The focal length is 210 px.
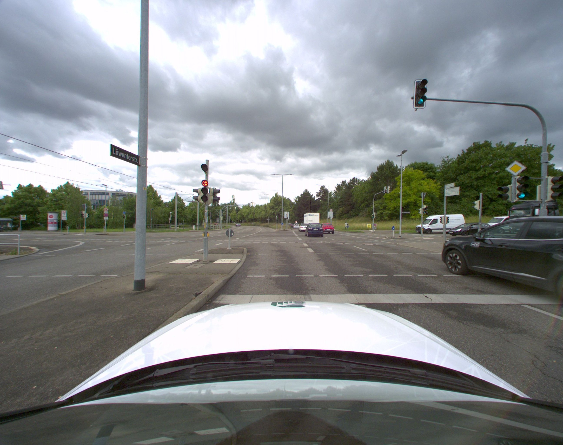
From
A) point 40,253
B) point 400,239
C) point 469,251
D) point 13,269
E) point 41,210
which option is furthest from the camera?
point 41,210

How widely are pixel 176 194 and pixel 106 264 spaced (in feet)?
230

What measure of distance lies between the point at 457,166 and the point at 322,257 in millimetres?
54113

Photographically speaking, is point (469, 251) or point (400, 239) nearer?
point (469, 251)

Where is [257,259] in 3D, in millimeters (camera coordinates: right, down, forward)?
(-1148, 1556, 8687)

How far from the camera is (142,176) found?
14.2 feet

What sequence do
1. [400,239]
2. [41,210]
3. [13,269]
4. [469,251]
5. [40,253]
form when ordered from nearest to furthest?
[469,251] → [13,269] → [40,253] → [400,239] → [41,210]

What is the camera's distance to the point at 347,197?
70055 mm

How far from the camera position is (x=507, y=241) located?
4.73m

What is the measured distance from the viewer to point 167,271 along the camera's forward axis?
6.43 metres

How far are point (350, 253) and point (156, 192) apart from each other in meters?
67.9

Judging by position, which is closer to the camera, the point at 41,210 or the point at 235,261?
the point at 235,261

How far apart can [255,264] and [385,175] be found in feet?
172

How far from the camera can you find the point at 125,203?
187 ft

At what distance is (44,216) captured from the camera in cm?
5061

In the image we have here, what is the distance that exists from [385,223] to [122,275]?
46.8m

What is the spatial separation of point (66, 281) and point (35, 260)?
245 inches

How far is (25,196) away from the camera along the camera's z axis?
51.9m

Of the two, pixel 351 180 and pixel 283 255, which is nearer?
pixel 283 255

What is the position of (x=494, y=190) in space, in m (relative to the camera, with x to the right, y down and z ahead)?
(40.02, -5.82, 40.37)

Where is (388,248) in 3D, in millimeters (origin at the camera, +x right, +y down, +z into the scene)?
(5939, 1527, 12172)

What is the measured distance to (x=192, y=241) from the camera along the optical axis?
18180 millimetres

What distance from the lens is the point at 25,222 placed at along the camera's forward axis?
52.0m
